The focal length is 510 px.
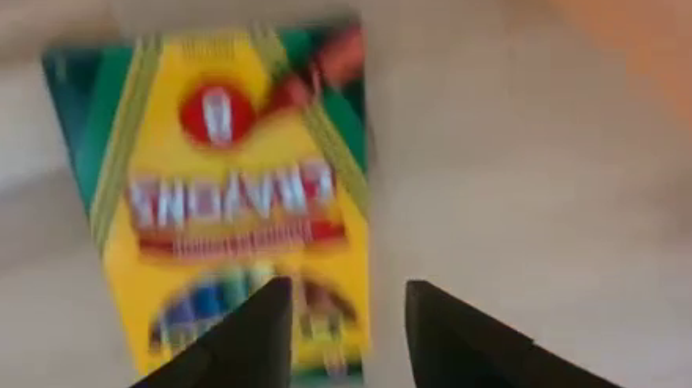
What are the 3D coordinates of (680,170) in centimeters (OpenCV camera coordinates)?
(12.0, -0.8, 19.3)

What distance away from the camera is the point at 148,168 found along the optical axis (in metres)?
0.12

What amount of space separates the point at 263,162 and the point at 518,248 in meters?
0.11

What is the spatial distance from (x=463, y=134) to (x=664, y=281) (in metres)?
0.12

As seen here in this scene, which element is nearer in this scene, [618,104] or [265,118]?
[265,118]

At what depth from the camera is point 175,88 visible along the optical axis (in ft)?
0.38

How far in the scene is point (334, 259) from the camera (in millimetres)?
147

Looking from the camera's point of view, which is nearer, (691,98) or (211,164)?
(211,164)

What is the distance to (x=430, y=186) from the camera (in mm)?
178

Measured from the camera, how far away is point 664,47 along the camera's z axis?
166 millimetres

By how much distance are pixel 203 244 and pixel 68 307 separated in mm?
70

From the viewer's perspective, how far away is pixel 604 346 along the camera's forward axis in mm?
225

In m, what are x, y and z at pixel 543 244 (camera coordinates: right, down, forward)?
(0.074, 0.019, 0.197)

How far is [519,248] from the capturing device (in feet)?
0.64

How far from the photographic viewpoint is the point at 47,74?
0.367 ft

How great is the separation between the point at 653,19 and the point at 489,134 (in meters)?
0.06

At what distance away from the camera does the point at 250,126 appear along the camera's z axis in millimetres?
124

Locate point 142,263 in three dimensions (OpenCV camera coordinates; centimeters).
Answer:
(-5.6, 1.9, 13.5)

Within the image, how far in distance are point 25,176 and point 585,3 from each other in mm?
176

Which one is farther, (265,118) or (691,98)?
(691,98)

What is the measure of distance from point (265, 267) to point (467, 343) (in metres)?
0.08
